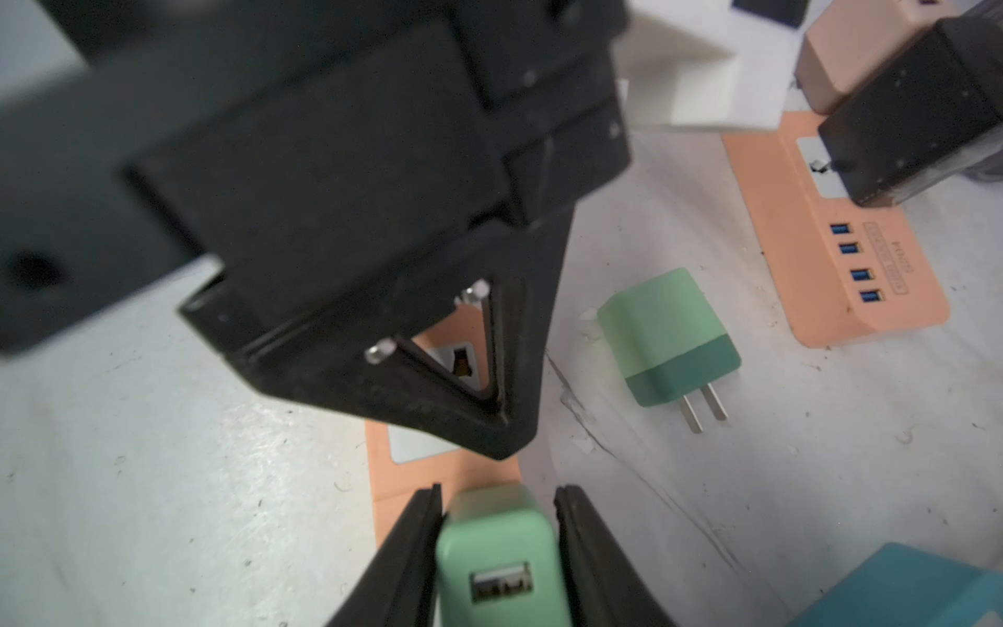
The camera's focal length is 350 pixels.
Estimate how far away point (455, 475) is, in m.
0.12
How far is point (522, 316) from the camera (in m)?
0.08
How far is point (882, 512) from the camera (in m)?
0.16
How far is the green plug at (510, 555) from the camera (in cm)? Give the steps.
True span ~ 2.5 cm
Opposite edges: (434, 555), (559, 555)
Span in pixels = 559 - 434 = 125 px
Depth = focal length * true span / span in pixels = 350 * 2.5 / 125 = 7.0 cm
